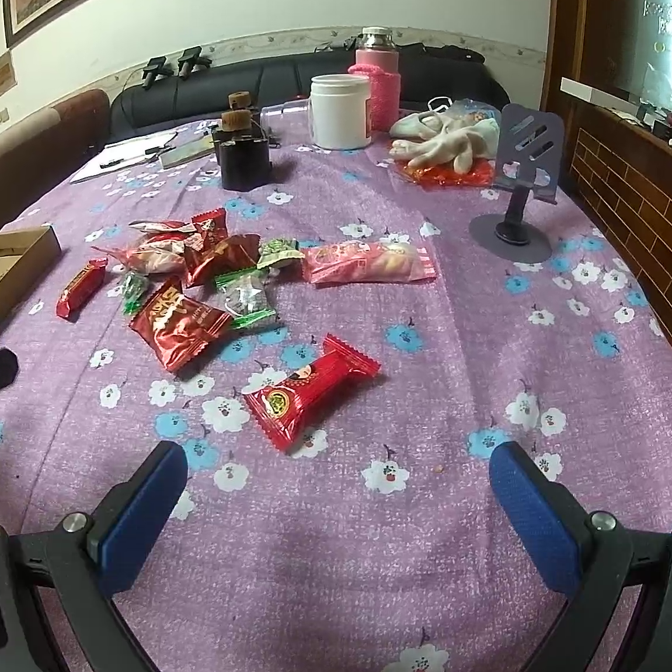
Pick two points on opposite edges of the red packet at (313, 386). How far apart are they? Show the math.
Real span ≈ 6.6 cm
Opposite edges: (260, 425), (362, 352)
Apparent span = √((362 - 260)² + (425 - 352)²) = 125 px
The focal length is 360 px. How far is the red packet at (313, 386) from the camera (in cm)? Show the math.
Distance = focal length · real span / apparent span = 360 · 6.6 / 125 = 19.0 cm
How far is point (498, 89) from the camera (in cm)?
117.9
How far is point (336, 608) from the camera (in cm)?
11.9
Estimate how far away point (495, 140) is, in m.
0.39
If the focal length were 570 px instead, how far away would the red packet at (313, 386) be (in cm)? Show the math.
Distance = focal length · real span / apparent span = 570 · 6.6 / 125 = 30.1 cm
